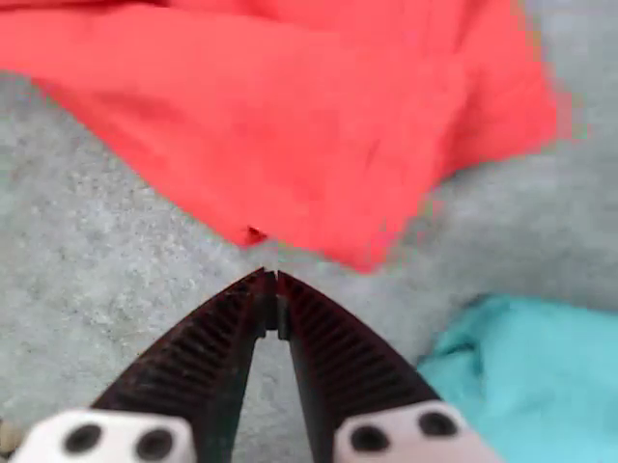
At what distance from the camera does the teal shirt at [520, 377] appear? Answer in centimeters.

17.2cm

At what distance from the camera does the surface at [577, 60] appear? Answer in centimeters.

15.4cm

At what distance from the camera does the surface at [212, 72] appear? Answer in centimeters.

15.6cm

